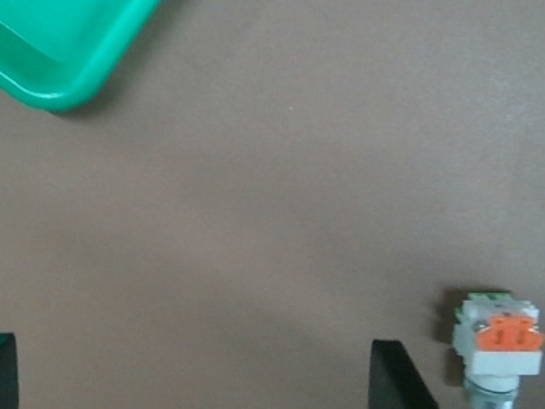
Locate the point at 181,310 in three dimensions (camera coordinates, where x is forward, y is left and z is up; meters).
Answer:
(0.346, 0.052, -0.060)

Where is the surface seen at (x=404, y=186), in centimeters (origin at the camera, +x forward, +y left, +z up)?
(33.2, -7.1, 1.0)

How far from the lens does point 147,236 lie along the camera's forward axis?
33.1cm

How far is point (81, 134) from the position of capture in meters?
0.310

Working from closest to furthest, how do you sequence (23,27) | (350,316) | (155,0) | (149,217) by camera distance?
(155,0) → (23,27) → (149,217) → (350,316)

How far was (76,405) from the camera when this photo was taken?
0.360 metres

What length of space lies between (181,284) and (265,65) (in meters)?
0.130

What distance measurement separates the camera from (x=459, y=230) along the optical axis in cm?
34.3

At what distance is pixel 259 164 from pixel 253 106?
0.032 metres

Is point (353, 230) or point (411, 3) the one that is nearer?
point (411, 3)

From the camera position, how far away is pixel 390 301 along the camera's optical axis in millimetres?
353

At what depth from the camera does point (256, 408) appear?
0.369 m

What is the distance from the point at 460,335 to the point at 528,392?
68 mm

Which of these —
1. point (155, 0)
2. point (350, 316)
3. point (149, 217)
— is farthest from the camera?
point (350, 316)

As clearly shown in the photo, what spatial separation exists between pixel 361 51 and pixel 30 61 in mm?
168

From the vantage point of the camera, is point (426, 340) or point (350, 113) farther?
point (426, 340)

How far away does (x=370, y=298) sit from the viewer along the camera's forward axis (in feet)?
1.154

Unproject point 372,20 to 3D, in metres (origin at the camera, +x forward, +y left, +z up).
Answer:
(0.303, -0.051, 0.094)

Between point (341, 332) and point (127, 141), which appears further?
point (341, 332)

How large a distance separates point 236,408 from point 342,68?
20.8 cm

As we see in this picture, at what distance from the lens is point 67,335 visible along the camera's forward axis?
1.135ft

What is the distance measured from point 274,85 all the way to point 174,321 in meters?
0.146

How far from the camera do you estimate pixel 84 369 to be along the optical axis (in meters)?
0.353
